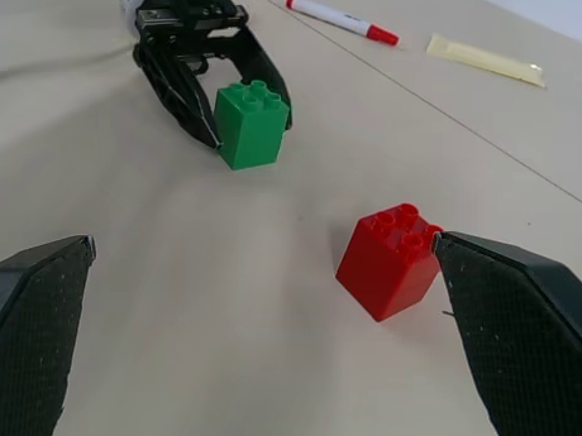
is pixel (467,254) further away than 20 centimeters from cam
Nope
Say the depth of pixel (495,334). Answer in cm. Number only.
8.3
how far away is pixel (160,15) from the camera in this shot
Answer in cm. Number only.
29.0
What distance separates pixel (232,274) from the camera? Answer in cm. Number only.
23.2
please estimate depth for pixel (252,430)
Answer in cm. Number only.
17.9
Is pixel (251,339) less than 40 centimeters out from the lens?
Yep
